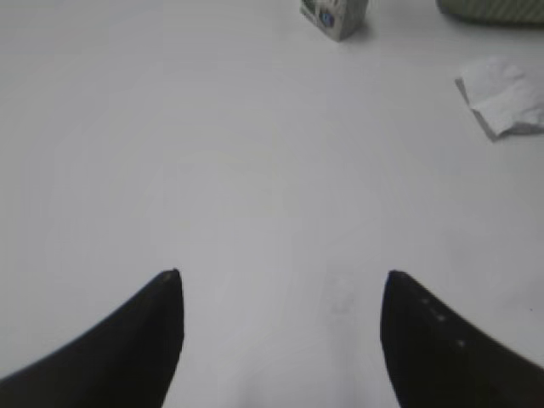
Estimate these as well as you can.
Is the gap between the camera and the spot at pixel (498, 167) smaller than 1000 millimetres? yes
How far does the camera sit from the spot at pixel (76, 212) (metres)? approx. 0.369 metres
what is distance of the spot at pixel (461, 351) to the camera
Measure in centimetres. approx. 7.8 centimetres
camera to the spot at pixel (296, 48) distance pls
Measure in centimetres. approx. 47.5 centimetres
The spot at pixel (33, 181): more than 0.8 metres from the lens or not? no
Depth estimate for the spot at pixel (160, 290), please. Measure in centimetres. approx. 10.3 centimetres
